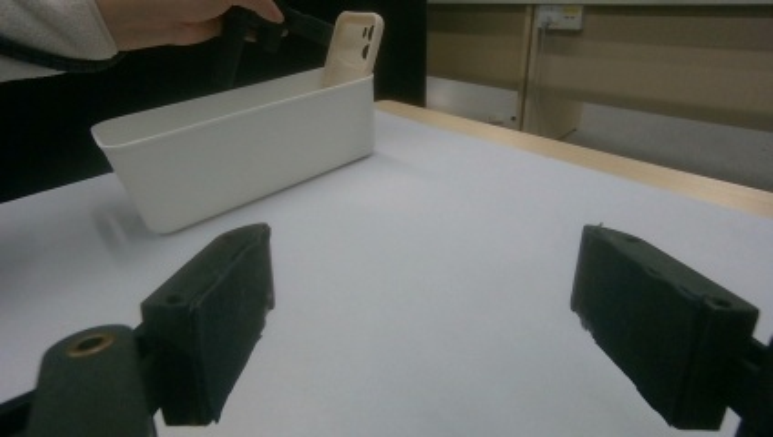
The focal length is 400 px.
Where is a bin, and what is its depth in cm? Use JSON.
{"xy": [247, 148], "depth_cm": 38.0}
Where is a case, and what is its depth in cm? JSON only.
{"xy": [352, 44], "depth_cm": 47.1}
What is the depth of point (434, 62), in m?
1.976
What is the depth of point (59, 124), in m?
0.761
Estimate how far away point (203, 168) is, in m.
0.363
